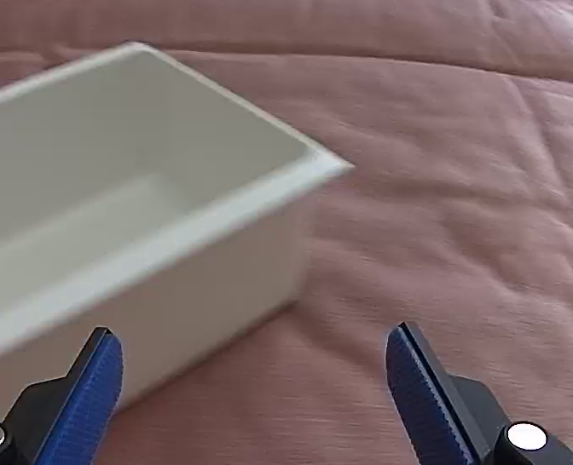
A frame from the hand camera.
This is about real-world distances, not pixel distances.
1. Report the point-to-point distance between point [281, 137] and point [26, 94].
0.154 meters
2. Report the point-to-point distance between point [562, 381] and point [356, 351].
0.116 meters
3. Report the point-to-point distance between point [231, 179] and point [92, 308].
0.147 meters
